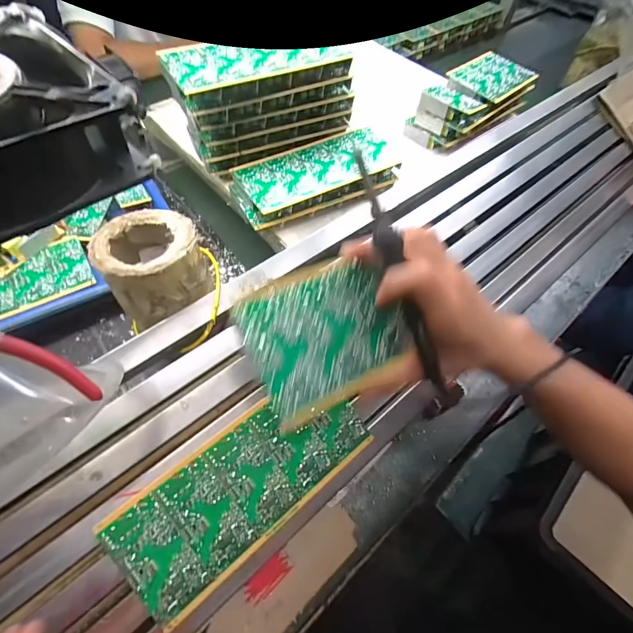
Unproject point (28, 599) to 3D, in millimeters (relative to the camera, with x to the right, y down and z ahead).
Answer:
(-214, 211, 262)

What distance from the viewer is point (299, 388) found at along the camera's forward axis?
0.807 feet

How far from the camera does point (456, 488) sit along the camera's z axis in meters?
0.70

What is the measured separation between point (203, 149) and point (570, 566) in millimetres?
708

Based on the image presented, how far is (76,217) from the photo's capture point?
0.50 m

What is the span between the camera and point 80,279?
0.45 metres

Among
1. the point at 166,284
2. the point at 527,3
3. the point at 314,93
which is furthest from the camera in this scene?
the point at 527,3

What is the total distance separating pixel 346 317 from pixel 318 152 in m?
0.30

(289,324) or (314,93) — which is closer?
(289,324)

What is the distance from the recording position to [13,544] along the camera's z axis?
266 mm

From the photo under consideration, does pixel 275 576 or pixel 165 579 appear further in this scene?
pixel 275 576

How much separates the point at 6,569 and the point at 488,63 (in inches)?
33.55

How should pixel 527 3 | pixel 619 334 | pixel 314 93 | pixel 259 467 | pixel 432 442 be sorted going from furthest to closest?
pixel 527 3 → pixel 619 334 → pixel 314 93 → pixel 432 442 → pixel 259 467

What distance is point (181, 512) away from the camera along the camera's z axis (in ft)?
0.91

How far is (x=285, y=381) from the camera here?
0.801ft

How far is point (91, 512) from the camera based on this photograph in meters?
0.28

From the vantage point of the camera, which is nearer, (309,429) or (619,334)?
(309,429)

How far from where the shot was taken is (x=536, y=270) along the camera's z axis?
1.570 feet

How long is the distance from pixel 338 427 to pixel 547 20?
1.53m

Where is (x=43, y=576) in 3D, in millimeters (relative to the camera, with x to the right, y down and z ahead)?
(-208, 198, 268)

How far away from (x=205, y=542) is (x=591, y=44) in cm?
112.6

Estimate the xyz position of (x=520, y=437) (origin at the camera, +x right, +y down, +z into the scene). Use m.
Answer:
(0.428, 0.254, 0.737)

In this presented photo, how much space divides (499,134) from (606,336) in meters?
0.60
